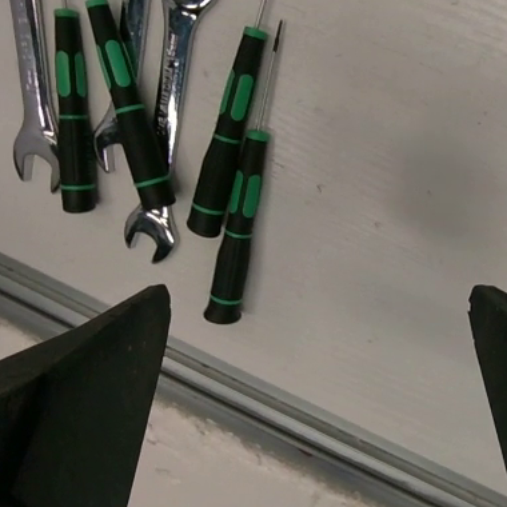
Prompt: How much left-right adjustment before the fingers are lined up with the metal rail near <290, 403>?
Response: Left 1.6 centimetres.

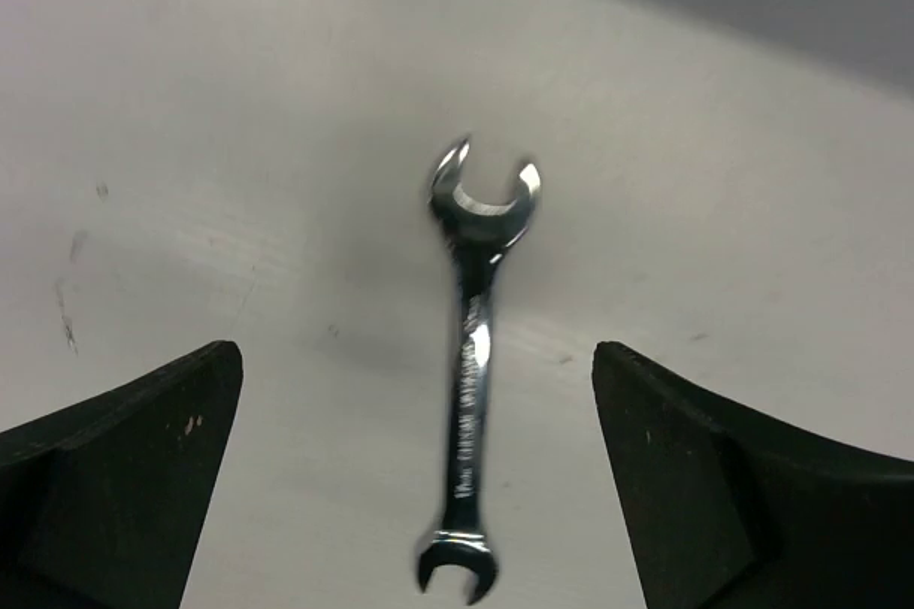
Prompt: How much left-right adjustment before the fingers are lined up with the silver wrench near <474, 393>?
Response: Right 1.9 centimetres.

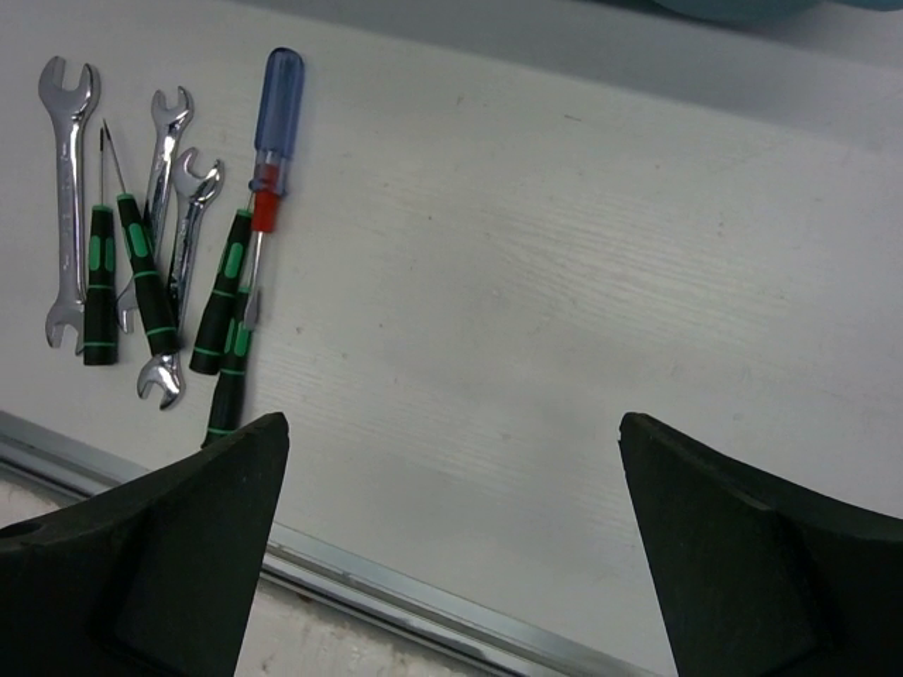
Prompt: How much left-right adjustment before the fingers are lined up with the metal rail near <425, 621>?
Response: Left 1.7 centimetres.

